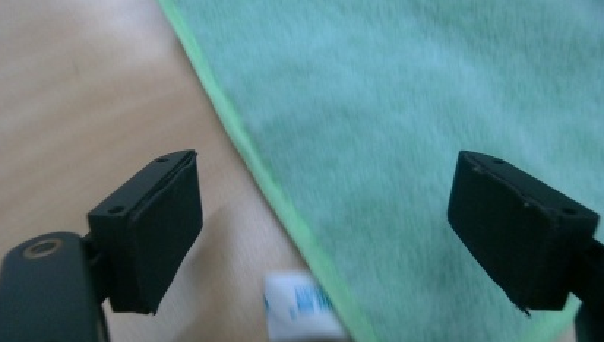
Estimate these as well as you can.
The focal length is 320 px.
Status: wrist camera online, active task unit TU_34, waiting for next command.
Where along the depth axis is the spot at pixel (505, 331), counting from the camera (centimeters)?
Roughly 10.4 centimetres.
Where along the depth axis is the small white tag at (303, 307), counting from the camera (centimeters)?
Roughly 10.5 centimetres.
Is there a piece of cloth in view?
Yes, a piece of cloth is in view.
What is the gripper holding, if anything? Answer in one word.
Nothing
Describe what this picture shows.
A green cloth with a brighter green edge and a small white tag lies on a light brown wood-look surface, with two black gripper fingers at the sides.
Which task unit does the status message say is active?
The active task unit is TU_34.
